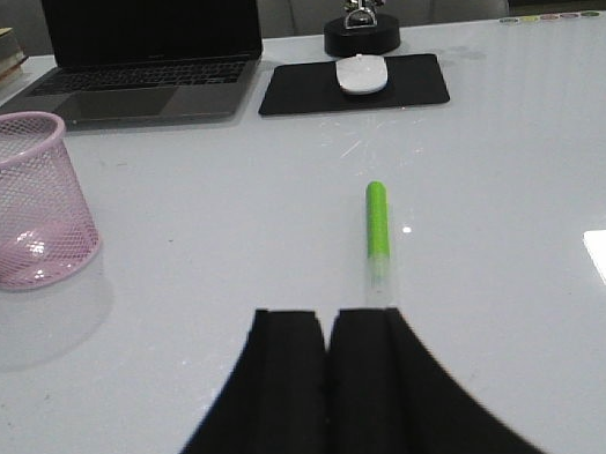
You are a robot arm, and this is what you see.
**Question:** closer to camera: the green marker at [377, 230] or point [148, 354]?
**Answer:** Point [148, 354].

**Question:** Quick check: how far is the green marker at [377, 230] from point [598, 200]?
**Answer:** 16.9 cm.

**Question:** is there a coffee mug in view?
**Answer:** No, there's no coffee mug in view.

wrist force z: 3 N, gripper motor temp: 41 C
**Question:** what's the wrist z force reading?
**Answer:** 3 N

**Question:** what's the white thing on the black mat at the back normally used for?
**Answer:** It looks like a computer mouse, used to move the cursor and click on a computer.

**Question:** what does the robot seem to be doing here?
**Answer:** It seems to be lining up its gripper to pick up the green pen-like object.

